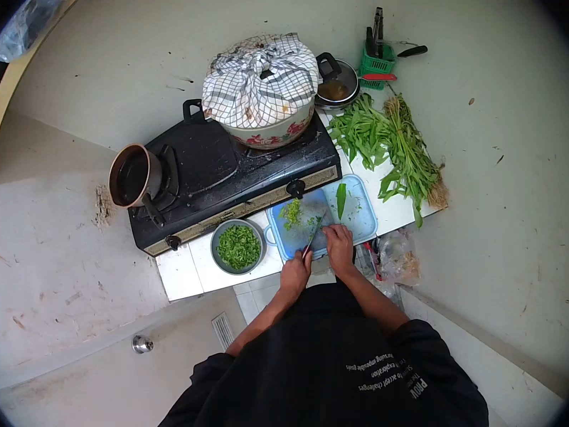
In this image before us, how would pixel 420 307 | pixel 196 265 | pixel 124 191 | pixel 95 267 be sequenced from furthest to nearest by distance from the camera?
pixel 420 307
pixel 196 265
pixel 124 191
pixel 95 267

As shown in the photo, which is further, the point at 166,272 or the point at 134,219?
the point at 166,272

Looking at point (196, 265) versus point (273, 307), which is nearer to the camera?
point (273, 307)

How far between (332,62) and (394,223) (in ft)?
1.620

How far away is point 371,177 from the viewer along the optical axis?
66.2 cm

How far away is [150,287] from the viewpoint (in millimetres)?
652

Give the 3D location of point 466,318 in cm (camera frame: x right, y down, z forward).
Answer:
(70.1, 38.9, 54.5)

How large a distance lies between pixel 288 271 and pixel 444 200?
551 millimetres

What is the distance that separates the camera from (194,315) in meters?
0.928

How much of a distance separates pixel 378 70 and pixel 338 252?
0.610 m

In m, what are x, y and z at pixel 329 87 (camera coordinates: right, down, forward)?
(0.162, -0.450, 0.680)

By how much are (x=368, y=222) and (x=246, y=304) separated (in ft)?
4.033

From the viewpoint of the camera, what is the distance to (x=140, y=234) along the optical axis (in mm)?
622

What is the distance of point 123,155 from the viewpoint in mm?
552

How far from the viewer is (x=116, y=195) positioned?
0.544m

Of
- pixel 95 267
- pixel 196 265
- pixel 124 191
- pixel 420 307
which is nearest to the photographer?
pixel 95 267

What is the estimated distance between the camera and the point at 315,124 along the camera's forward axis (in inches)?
22.39

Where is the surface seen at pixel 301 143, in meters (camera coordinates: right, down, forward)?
(0.047, -0.187, 0.565)

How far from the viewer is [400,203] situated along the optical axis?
634 mm

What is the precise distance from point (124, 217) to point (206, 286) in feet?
1.293

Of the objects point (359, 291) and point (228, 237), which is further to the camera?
point (228, 237)

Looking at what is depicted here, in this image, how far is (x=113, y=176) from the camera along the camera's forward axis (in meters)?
0.536

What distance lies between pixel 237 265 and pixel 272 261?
11.1 centimetres
